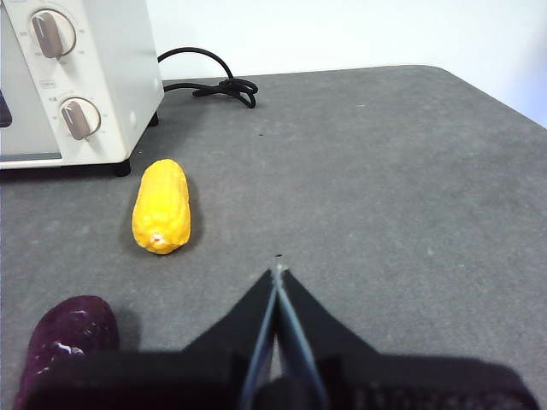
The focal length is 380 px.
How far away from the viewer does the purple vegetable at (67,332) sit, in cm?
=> Around 20.4 cm
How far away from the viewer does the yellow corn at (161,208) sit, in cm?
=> Around 30.5 cm
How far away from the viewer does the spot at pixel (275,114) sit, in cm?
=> Around 58.2 cm
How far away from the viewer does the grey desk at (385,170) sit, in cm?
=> Around 42.9 cm
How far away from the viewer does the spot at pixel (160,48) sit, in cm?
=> Around 70.9 cm
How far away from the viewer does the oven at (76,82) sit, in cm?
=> Around 34.8 cm
